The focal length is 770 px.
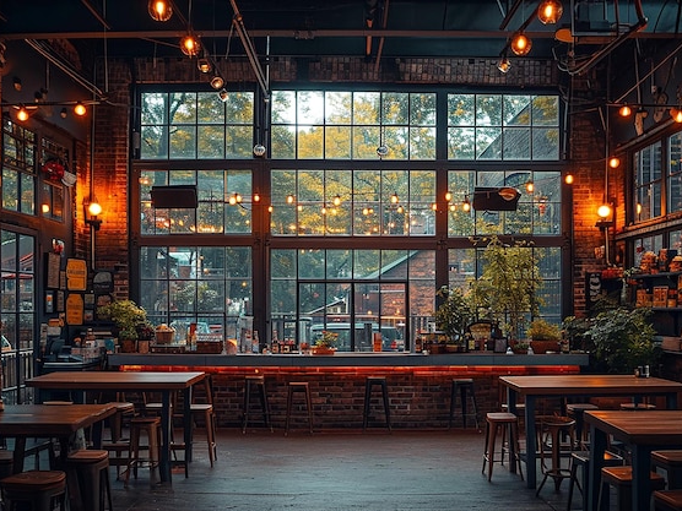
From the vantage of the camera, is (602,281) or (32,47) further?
(602,281)

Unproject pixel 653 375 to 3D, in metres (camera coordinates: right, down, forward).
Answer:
(3.93, 1.51, 9.67)

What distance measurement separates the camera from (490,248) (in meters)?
11.1

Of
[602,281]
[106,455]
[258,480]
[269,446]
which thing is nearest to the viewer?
[106,455]

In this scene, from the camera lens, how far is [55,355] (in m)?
10.0

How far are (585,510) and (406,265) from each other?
6514 millimetres

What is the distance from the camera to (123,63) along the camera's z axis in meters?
11.8

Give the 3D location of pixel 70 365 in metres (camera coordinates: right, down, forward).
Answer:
(-3.36, 1.37, 9.66)

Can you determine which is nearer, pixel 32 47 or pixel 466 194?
pixel 32 47

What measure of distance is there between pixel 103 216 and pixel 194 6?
3837mm

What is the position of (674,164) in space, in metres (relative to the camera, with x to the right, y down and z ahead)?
(4.26, -1.16, 9.82)

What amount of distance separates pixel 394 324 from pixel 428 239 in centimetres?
140

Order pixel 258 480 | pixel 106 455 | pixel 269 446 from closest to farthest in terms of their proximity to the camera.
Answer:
pixel 106 455, pixel 258 480, pixel 269 446

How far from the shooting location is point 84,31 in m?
8.88

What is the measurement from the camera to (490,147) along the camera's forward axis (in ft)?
39.1

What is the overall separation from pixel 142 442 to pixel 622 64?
8.53 metres

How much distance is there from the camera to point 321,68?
11.8 metres

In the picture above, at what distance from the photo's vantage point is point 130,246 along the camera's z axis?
11.8 metres

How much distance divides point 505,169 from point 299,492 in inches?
271

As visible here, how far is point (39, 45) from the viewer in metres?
9.58

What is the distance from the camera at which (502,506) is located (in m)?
6.27

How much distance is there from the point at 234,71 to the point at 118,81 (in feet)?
5.86

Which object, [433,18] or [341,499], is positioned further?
[433,18]
